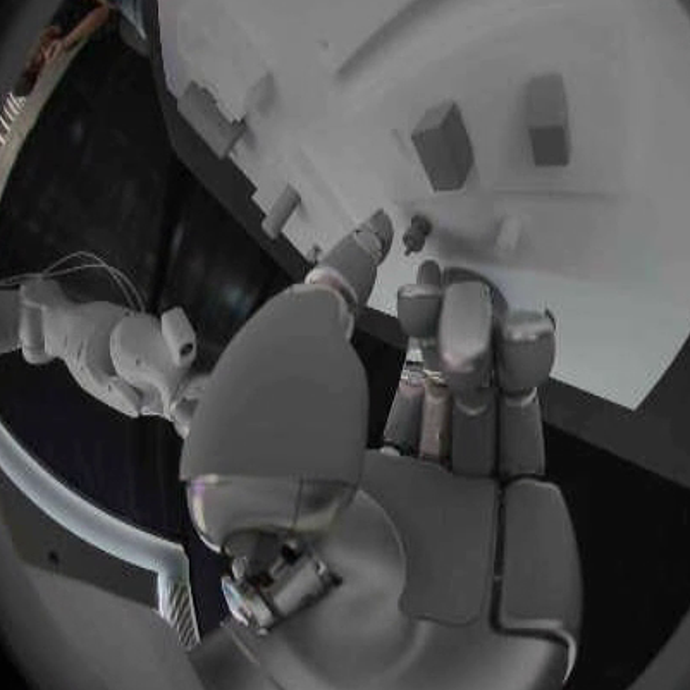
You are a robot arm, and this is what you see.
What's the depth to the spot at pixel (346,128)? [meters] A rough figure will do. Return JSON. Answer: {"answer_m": 0.10}
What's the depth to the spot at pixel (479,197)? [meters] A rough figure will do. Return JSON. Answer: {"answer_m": 0.08}
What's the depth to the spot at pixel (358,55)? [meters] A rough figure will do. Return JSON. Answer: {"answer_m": 0.06}
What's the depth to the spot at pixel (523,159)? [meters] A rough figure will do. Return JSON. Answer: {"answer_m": 0.05}
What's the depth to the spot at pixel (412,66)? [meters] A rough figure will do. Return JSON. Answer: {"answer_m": 0.06}
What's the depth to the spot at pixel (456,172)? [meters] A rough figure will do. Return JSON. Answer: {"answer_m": 0.06}
